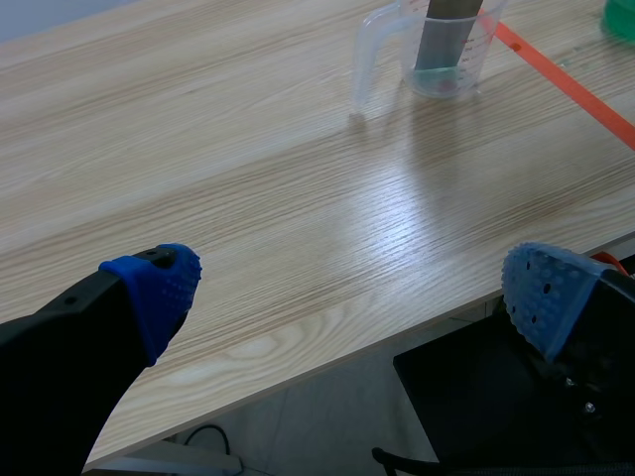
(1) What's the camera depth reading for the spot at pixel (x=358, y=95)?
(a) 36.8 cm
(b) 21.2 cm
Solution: (a) 36.8 cm
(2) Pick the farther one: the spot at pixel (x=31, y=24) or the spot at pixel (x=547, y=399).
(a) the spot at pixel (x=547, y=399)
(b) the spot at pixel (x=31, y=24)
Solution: (b) the spot at pixel (x=31, y=24)
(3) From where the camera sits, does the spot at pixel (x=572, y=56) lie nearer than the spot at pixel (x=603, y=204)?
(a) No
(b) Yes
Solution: (a) No
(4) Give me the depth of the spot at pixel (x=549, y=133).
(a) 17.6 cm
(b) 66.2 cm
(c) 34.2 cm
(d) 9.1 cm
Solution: (c) 34.2 cm
